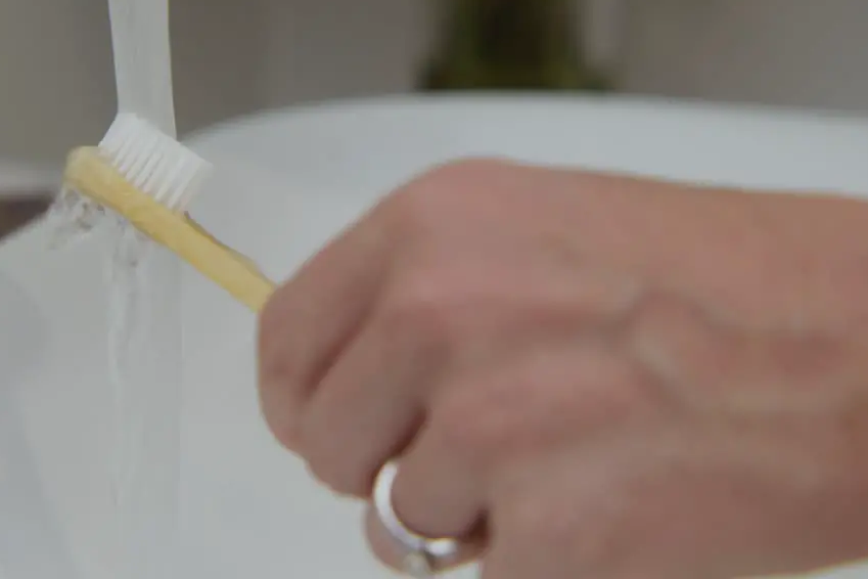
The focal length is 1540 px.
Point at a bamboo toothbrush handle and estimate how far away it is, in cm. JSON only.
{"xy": [170, 228], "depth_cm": 37.7}
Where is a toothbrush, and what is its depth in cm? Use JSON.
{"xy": [161, 201], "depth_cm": 38.1}
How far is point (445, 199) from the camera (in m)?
0.323
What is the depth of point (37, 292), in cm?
43.9
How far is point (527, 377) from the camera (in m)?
0.314
